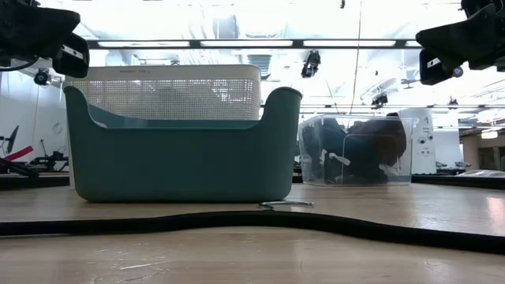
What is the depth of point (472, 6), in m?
0.356
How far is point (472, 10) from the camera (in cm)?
35.8
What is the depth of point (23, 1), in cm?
35.0
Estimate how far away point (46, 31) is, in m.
0.310
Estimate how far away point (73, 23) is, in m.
0.317
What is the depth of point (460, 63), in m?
0.342
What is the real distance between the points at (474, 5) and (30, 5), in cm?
61.4
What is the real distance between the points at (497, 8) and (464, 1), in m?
0.047
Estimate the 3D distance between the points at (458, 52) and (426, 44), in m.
0.037
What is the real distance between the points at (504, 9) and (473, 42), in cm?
5.9
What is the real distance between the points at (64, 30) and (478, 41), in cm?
51.0
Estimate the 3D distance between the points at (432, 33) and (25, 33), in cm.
49.4
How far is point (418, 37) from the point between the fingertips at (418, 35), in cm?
0.3
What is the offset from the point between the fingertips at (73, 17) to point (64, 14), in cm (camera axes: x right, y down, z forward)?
-0.8, -0.1, -0.6
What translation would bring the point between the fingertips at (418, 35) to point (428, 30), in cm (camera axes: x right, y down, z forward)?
0.9, -0.5, -0.6
